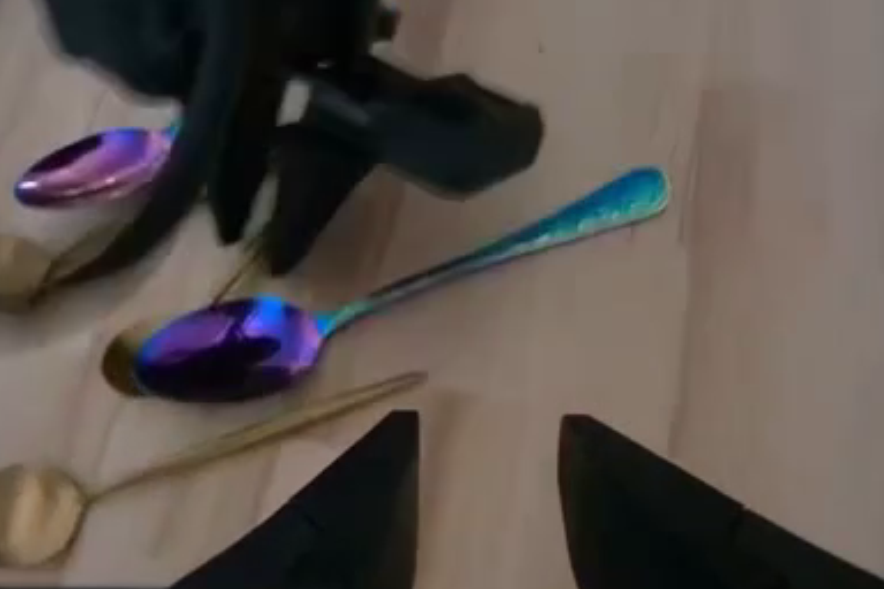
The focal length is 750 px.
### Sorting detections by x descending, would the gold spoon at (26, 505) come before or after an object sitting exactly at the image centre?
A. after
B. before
A

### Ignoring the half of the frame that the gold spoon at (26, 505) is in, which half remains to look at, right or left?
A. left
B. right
B

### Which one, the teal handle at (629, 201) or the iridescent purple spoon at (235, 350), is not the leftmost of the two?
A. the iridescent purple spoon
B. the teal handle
B

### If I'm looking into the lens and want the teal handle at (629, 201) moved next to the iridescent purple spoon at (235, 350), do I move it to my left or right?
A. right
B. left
A

